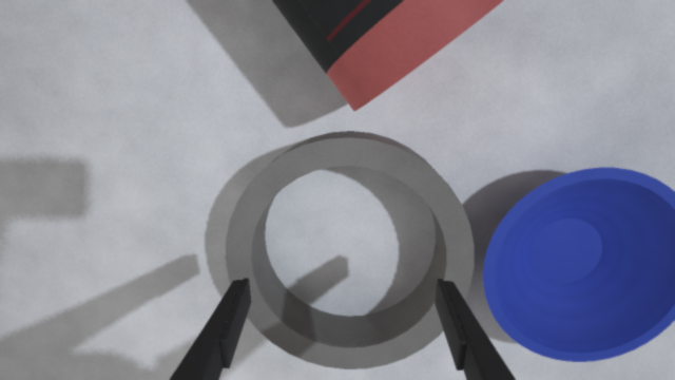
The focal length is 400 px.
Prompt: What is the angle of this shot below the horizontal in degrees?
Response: around 76 deg

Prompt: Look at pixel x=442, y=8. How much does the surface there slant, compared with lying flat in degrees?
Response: around 4 deg

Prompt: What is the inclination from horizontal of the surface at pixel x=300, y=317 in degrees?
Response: around 90 deg

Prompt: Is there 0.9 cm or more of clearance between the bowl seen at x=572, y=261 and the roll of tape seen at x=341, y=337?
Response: nope

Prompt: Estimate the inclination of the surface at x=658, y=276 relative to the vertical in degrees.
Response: around 47 deg

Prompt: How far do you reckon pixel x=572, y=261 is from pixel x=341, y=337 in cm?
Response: around 10.5 cm

